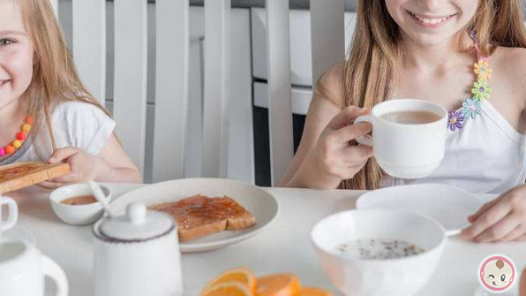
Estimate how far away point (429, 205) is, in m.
1.24
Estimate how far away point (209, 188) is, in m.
1.30
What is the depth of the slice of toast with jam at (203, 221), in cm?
120.1
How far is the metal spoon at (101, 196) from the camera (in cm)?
105.4
